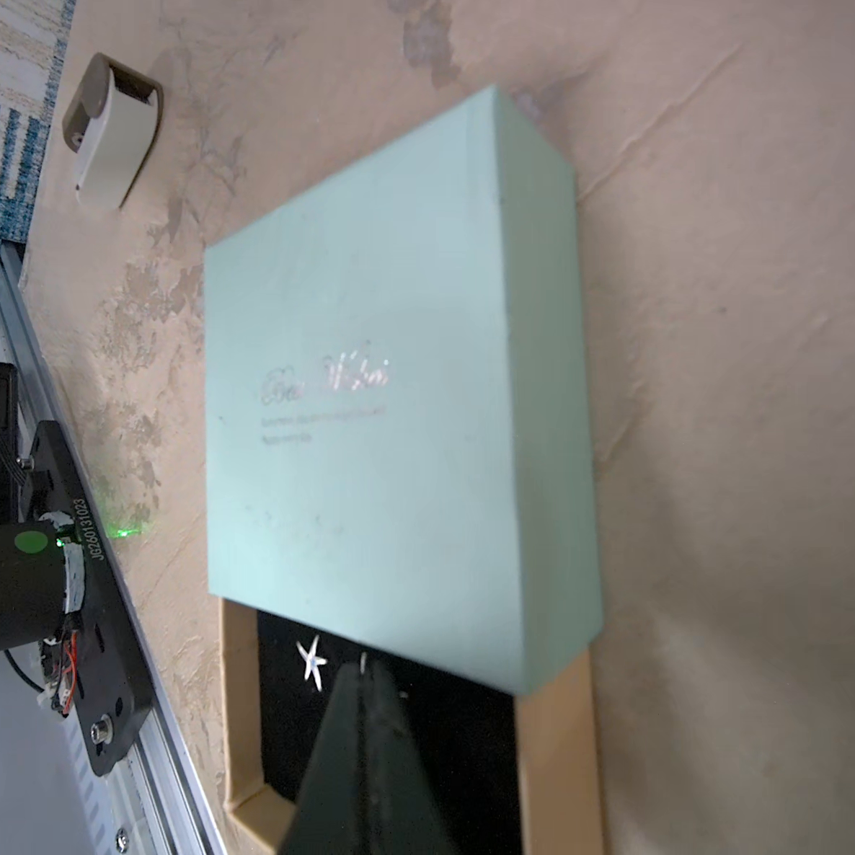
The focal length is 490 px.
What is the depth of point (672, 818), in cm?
9.1
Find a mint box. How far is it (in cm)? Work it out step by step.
Pixel: (401, 499)
Edges: (376, 152), (409, 657)
Apparent size = sqrt((409 - 376)^2 + (657 - 152)^2) = 506 px
Real size ≈ 8.8 cm
Depth = focal length * real size / apparent size = 490 * 8.8 / 506 = 8.5 cm
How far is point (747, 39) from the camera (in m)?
0.086
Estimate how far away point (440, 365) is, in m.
0.084
